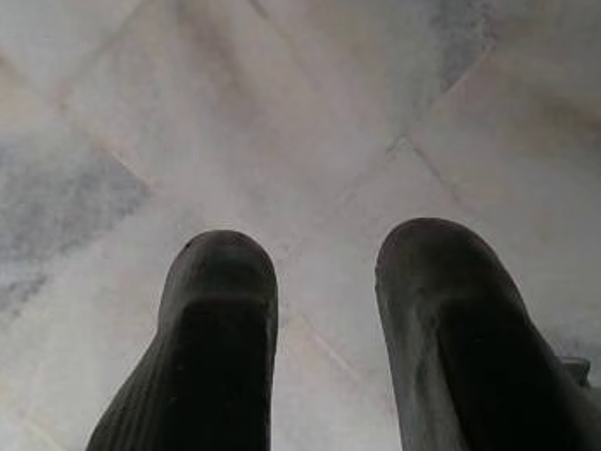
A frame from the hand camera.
camera depth of pixel (220,33): 26.6in.
pixel (23,47) distance to camera: 27.2in.
estimated depth of pixel (19,113): 27.0in.
pixel (31,114) distance to camera: 27.0in.
